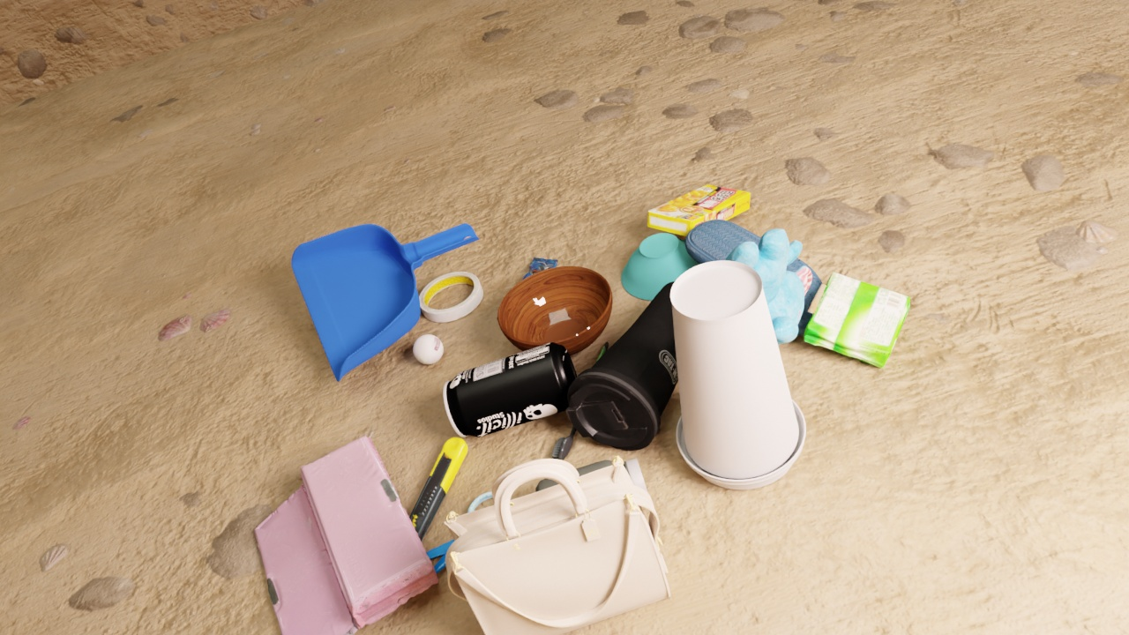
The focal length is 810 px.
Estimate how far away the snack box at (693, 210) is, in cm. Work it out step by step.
Edges: (648, 227), (747, 191)
Real size across the line of sight ≈ 14.8 cm
Size in the image = √((747 - 648)² + (227 - 191)²) = 105 px
Depth = focal length × real size / size in the image = 810 × 14.8 / 105 = 114.2 cm
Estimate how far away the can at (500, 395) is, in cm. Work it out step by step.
Edges: (446, 413), (575, 370)
Real size across the line of sight ≈ 15.9 cm
Size in the image = √((575 - 446)² + (413 - 370)²) = 136 px
Depth = focal length × real size / size in the image = 810 × 15.9 / 136 = 94.7 cm
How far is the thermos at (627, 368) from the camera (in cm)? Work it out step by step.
Edges: (672, 314), (569, 420)
Real size across the line of sight ≈ 16.9 cm
Size in the image = √((672 - 569)² + (420 - 314)²) = 148 px
Depth = focal length × real size / size in the image = 810 × 16.9 / 148 = 92.5 cm
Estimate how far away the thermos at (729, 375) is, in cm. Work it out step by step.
Edges: (733, 261), (742, 489)
Real size across the line of sight ≈ 22.2 cm
Size in the image = √((742 - 733)² + (489 - 261)²) = 228 px
Depth = focal length × real size / size in the image = 810 × 22.2 / 228 = 78.9 cm
